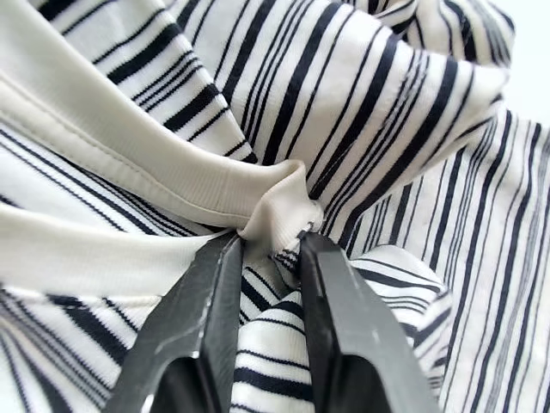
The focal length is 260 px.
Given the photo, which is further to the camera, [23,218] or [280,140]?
[280,140]

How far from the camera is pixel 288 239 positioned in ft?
0.286

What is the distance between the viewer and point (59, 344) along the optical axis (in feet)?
0.219

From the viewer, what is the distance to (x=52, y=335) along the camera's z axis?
0.066 metres

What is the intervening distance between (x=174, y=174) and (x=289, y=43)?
53 millimetres

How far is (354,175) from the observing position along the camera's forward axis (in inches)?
3.55

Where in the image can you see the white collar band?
(275, 212)

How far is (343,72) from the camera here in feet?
0.248

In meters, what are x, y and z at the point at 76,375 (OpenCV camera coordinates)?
(-0.051, 0.040, 0.068)

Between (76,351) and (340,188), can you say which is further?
(340,188)

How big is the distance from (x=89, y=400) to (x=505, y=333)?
0.150m

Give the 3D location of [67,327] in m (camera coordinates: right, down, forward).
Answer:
(-0.053, 0.027, 0.067)

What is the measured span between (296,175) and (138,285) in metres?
0.059

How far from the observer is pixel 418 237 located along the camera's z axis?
0.353 ft

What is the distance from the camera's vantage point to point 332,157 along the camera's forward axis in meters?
0.087

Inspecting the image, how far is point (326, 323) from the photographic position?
0.194 ft

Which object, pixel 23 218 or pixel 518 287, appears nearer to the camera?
pixel 23 218

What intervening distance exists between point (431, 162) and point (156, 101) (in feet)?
0.290
